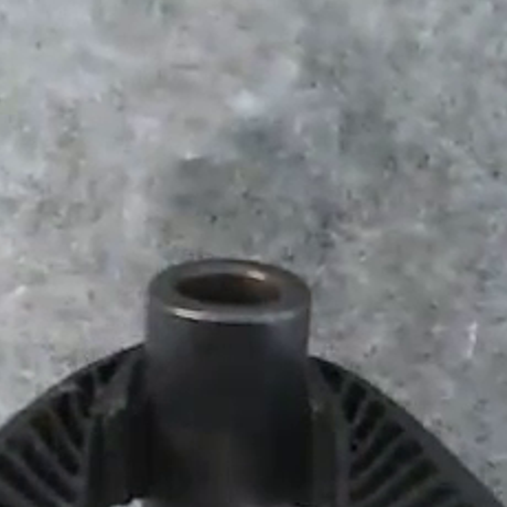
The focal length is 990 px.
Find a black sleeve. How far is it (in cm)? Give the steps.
Position in the image: (219, 441)
Endpoints: (149, 430), (314, 424)
Apparent span = √((314 − 149)² + (430 − 424)²) = 165 px
True span ≈ 1.9 cm
Distance from the camera = focal length × true span ÷ apparent span = 990 × 1.9 ÷ 165 = 11.4 cm
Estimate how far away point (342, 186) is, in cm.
14.2
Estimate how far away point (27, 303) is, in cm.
14.0
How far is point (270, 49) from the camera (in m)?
0.141
